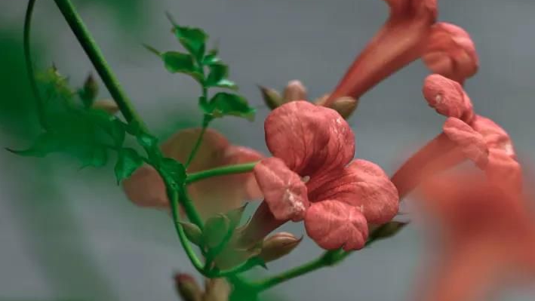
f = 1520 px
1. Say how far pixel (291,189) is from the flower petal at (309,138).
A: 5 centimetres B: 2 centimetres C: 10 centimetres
B: 2 centimetres
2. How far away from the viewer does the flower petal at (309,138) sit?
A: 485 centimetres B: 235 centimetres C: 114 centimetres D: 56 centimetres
D: 56 centimetres
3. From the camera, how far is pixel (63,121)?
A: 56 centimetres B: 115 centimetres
A: 56 centimetres
